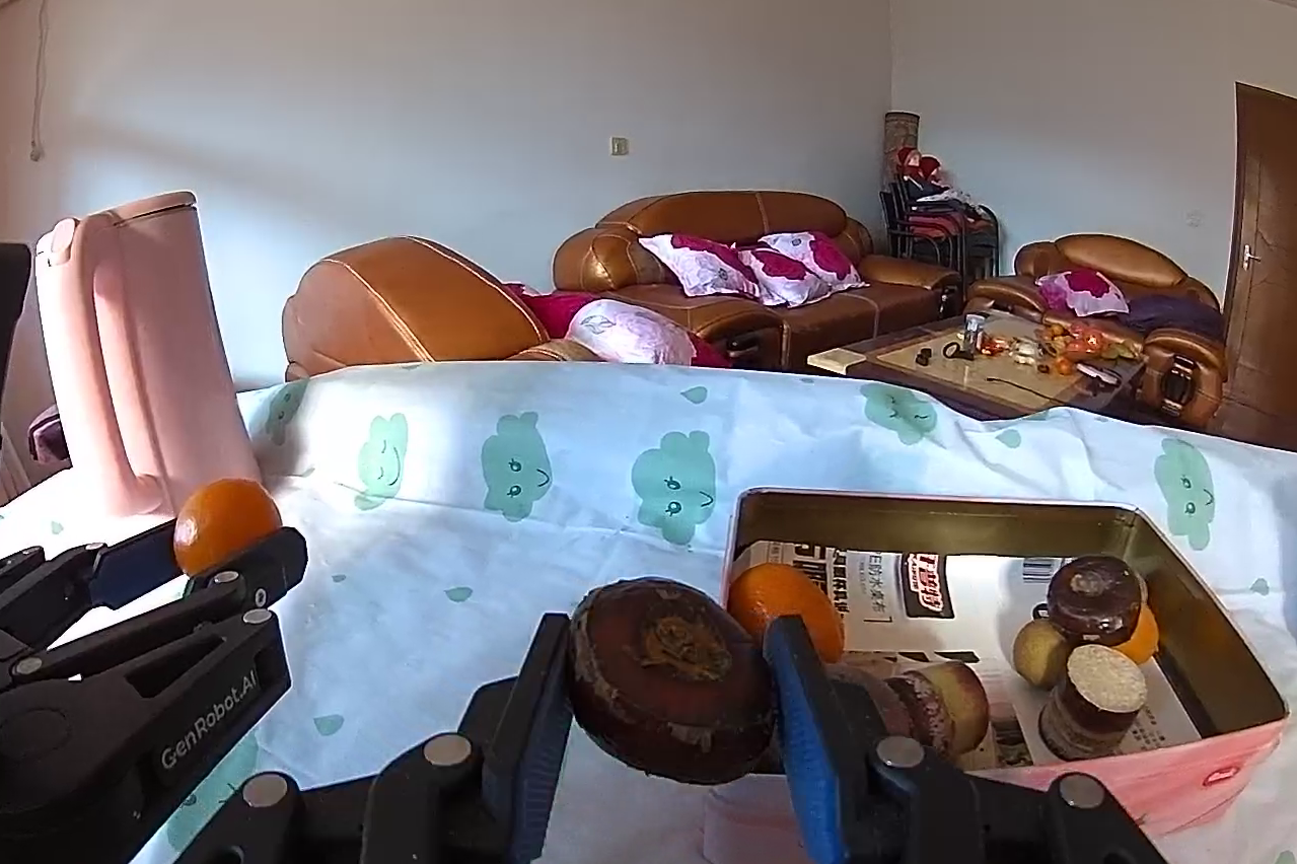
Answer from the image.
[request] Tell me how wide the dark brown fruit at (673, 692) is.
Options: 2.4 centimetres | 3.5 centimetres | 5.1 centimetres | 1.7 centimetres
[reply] 3.5 centimetres
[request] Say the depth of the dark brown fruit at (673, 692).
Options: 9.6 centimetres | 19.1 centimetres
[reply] 9.6 centimetres
